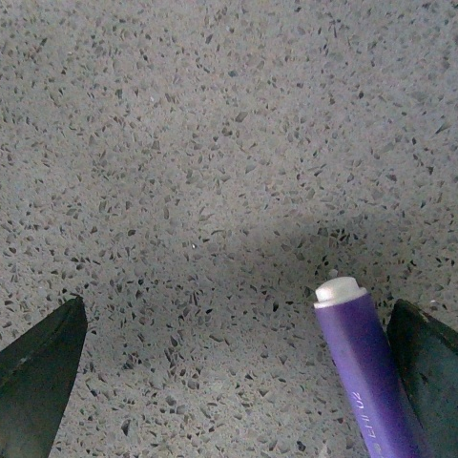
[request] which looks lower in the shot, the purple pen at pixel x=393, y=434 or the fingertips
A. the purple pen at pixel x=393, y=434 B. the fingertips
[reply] A.
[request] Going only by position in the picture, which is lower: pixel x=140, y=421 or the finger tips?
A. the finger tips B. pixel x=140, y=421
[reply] B.
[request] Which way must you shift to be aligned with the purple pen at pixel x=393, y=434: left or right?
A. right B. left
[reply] A.
